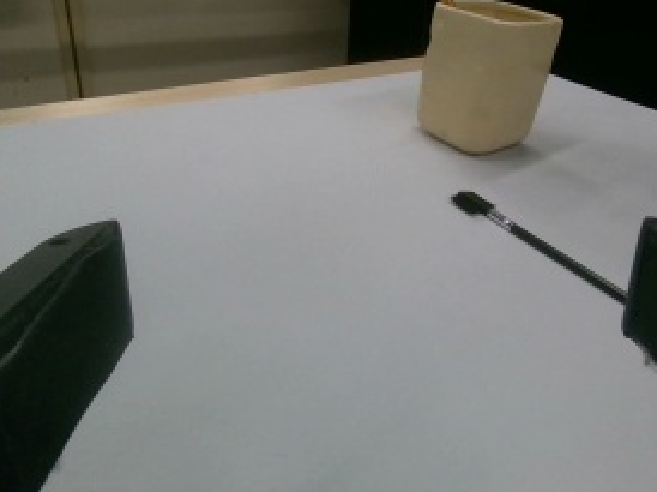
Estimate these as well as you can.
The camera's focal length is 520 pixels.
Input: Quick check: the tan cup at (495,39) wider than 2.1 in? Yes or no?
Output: yes
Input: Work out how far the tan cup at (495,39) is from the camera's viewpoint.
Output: about 0.386 m
